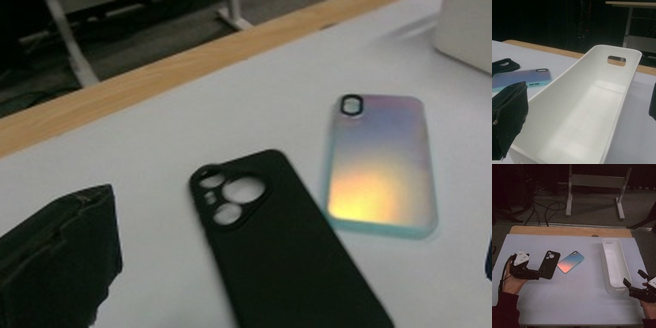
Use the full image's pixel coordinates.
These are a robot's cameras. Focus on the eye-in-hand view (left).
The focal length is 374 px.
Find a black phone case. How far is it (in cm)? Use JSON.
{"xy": [291, 273], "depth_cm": 21.6}
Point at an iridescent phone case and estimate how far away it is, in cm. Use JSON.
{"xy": [380, 164], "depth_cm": 28.3}
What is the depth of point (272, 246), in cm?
22.9
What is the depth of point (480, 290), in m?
0.215
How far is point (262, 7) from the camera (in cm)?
195.9
